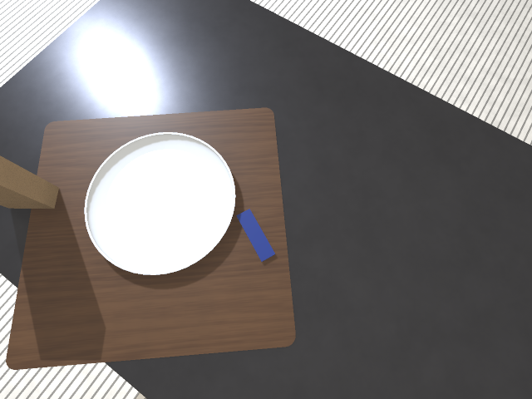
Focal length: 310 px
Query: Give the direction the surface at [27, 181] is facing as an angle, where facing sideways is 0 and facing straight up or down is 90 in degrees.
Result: 0
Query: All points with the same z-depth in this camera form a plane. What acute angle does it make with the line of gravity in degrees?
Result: 72
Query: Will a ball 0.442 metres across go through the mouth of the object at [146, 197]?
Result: no
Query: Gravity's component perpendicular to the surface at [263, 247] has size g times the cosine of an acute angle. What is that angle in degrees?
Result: 0
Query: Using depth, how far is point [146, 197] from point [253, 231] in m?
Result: 0.200
